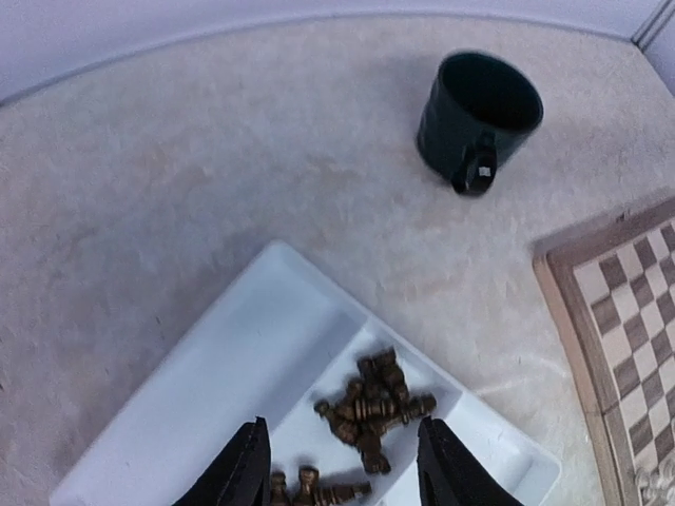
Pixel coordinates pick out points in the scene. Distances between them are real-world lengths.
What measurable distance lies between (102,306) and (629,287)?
45.2 cm

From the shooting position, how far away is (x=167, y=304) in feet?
0.848

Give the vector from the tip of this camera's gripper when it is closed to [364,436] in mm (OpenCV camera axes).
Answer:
(15, 70, 130)

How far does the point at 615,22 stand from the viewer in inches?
18.30

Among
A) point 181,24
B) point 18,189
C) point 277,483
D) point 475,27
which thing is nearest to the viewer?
point 277,483

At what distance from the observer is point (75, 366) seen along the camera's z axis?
0.233 m

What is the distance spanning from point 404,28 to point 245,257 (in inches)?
12.94

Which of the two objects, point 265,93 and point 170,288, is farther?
point 265,93

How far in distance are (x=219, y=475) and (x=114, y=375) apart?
0.745ft

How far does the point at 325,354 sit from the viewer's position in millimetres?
255

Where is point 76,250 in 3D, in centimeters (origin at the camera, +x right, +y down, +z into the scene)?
(-22.5, -0.3, 26.5)

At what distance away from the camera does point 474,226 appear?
0.301 m

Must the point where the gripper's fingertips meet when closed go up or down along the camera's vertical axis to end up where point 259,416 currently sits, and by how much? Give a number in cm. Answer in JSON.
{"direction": "down", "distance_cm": 6.1}

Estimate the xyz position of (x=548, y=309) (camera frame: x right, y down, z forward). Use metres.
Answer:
(0.179, 0.048, 0.281)

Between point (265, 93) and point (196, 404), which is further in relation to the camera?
point (265, 93)

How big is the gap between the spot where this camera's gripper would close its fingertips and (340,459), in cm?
16.2

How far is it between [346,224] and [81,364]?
0.791 ft

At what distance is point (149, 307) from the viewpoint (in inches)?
10.08

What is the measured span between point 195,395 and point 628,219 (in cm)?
41.6

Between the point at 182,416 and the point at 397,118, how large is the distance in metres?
0.310

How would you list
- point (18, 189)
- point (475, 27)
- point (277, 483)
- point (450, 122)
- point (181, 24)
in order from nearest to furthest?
1. point (277, 483)
2. point (450, 122)
3. point (18, 189)
4. point (181, 24)
5. point (475, 27)

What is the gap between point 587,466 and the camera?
9.26 inches

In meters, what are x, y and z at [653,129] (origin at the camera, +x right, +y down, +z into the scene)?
(0.462, -0.183, 0.388)

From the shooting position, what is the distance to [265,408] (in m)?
0.239

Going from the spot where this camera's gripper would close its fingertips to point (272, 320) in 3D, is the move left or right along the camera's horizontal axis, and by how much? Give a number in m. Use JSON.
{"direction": "left", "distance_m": 0.049}

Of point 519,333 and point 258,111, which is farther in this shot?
point 258,111

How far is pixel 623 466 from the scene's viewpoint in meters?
0.212
